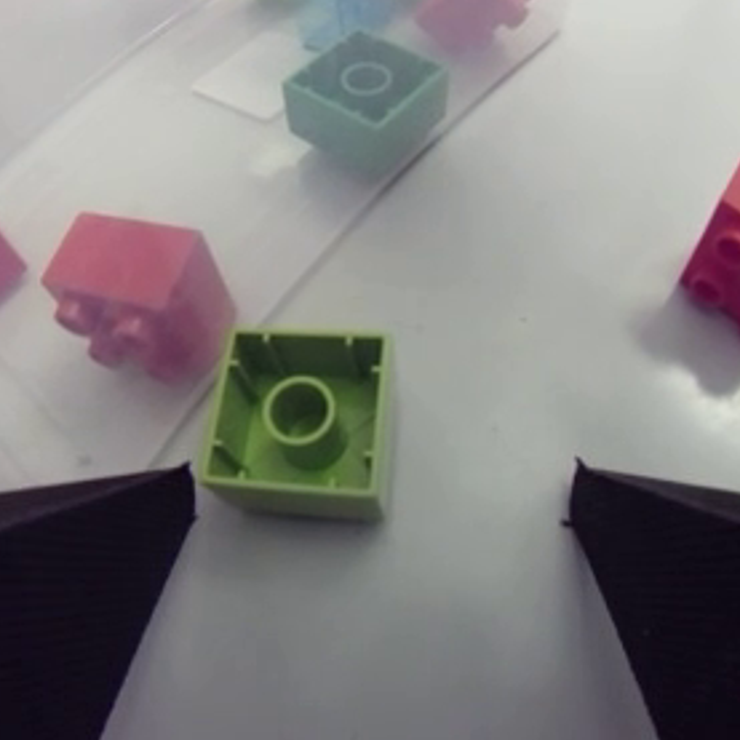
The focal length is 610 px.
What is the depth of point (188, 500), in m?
0.11
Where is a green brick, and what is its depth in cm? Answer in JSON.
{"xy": [295, 447], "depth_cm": 10.3}
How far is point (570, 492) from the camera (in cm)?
11.3
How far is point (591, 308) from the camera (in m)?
0.14
